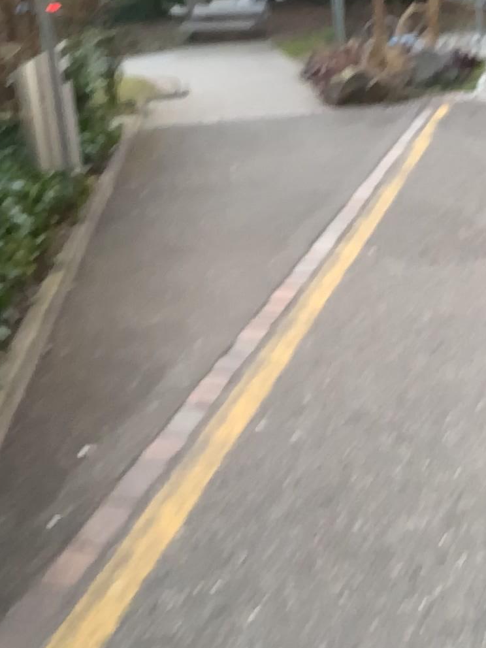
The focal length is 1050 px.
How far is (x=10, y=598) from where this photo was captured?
2727mm

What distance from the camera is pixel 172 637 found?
2.51m

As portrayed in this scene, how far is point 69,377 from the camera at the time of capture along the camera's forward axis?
4121mm

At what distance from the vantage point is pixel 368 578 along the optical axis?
105 inches

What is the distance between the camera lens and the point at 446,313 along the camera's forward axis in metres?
4.53

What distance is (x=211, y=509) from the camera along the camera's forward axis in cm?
307

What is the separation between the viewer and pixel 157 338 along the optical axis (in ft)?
14.7

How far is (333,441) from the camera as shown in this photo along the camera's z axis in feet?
11.2

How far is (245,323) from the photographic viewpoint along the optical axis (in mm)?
4604
